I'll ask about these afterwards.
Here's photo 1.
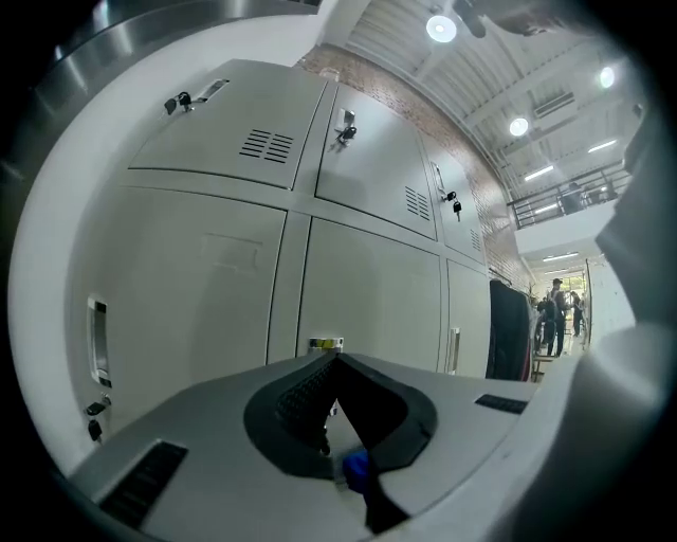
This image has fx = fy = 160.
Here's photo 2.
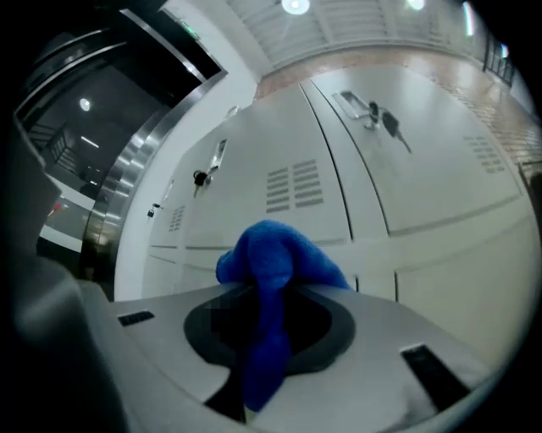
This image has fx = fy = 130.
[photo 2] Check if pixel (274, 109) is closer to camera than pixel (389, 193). no
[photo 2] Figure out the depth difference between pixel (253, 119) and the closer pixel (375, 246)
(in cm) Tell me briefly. Looks like 17.6 cm.
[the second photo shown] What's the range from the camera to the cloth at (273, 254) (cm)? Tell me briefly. Around 9.2 cm.
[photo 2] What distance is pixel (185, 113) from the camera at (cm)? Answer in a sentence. It's about 54.1 cm away.
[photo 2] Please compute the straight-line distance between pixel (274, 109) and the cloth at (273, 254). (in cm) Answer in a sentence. It's about 29.8 cm.
